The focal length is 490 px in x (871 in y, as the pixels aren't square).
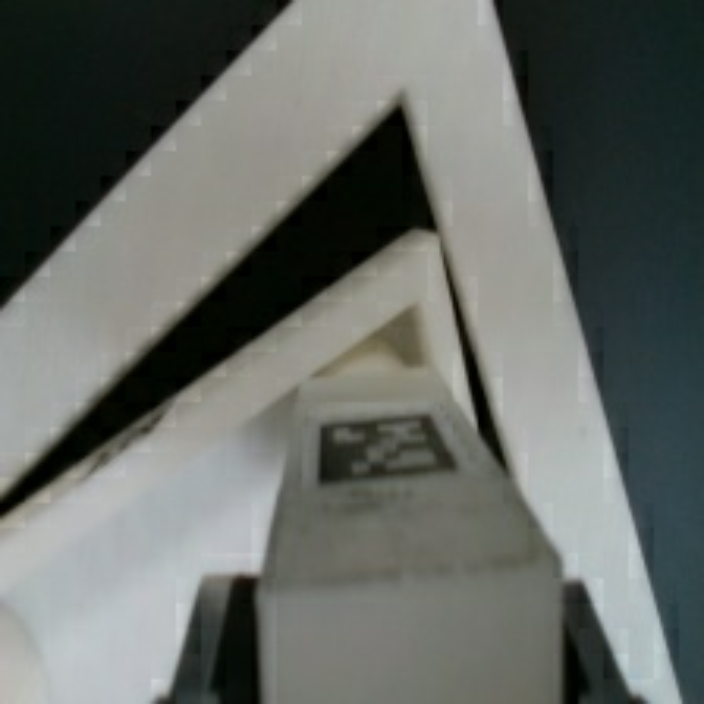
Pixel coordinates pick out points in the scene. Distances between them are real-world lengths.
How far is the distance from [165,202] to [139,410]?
0.132 ft

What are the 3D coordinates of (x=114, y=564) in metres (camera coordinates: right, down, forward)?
(-0.069, 0.035, 0.141)

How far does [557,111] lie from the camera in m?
0.127

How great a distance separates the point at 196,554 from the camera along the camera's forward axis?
140 mm

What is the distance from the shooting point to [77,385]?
0.369 feet

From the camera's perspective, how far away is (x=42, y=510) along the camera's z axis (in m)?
0.120

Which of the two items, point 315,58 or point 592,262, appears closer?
point 315,58

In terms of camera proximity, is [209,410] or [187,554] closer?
[209,410]

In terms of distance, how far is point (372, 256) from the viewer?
0.125 m

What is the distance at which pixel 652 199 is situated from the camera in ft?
0.421

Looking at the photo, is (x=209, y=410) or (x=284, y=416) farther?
(x=284, y=416)

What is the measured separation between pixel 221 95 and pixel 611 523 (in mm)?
99

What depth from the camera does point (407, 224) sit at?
12.5 cm

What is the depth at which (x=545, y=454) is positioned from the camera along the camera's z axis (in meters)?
0.110

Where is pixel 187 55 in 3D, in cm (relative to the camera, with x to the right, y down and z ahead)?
(-4.5, -4.3, 13.1)

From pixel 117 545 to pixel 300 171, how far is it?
85 mm

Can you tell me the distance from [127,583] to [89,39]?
0.276 ft

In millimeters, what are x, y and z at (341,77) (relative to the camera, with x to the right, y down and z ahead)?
(-3, -31, 102)

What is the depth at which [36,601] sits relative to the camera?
0.476 ft

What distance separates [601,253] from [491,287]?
43 mm

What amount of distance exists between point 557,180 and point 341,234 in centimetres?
5.7
